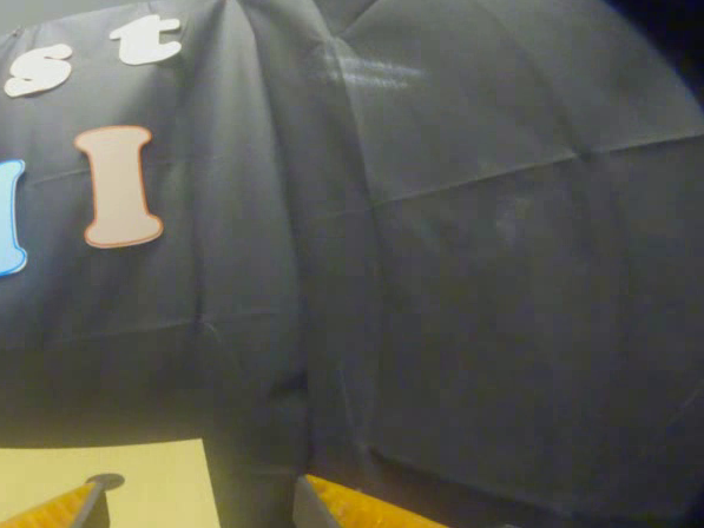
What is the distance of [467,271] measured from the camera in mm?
444

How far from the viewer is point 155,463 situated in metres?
0.40

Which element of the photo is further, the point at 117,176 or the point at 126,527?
the point at 117,176

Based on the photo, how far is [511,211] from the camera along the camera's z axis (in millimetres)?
394

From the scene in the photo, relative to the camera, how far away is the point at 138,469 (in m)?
0.38

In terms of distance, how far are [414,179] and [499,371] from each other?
0.938 ft

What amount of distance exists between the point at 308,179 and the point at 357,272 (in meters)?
0.23

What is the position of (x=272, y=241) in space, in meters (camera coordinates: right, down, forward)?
(-0.153, -0.051, 0.731)

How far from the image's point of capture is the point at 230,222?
0.72 metres

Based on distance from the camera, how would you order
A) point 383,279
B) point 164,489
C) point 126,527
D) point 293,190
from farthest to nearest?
point 293,190, point 383,279, point 164,489, point 126,527

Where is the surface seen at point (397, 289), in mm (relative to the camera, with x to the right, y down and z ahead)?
(66, 38, 532)

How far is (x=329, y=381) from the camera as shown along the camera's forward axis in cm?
64.4

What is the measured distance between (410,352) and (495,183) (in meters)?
0.27

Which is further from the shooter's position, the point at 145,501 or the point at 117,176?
the point at 117,176

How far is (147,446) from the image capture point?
1.507ft

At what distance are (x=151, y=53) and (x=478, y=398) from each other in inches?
40.41

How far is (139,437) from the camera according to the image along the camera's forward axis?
1.927 ft

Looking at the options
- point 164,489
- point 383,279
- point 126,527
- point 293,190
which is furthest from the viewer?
point 293,190

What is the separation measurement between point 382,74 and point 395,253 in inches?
12.09

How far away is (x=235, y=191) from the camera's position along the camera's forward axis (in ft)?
2.41

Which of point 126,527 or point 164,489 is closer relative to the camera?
point 126,527

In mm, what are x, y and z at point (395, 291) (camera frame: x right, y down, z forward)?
(63, 42, 536)

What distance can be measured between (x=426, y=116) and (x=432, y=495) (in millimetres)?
556
